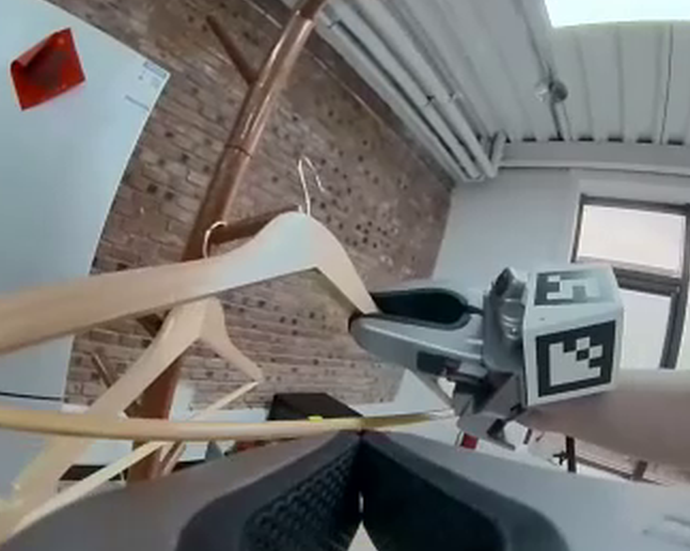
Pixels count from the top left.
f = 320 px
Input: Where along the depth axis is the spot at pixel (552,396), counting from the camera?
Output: around 186 millimetres
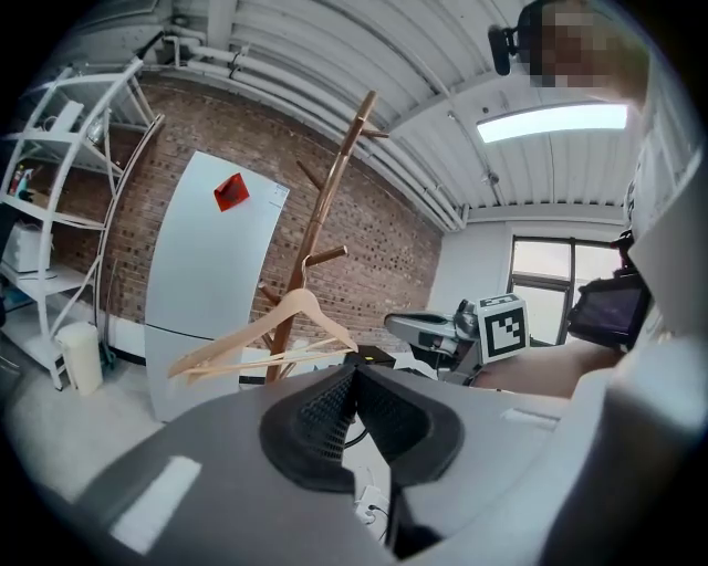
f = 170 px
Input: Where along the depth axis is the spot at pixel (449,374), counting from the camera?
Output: around 194 millimetres
